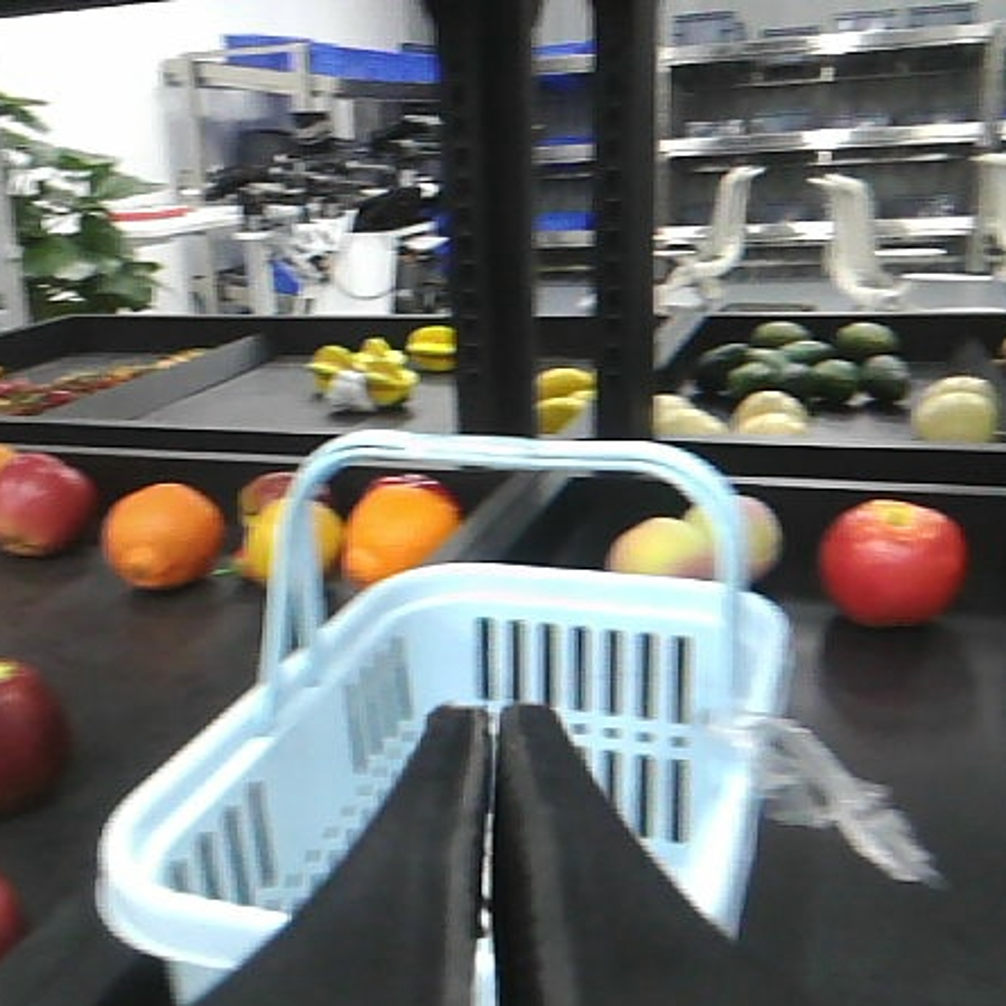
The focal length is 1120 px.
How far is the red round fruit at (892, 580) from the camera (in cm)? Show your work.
Real size ≈ 9.1 cm
Edge pixels: (892, 500), (892, 625)
Size in the image = 625 - 500 = 125 px
Depth = focal length · real size / size in the image = 1120 · 9.1 / 125 = 81.5 cm
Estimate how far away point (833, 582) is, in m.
0.812
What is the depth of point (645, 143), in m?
0.930
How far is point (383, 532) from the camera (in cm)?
88.2
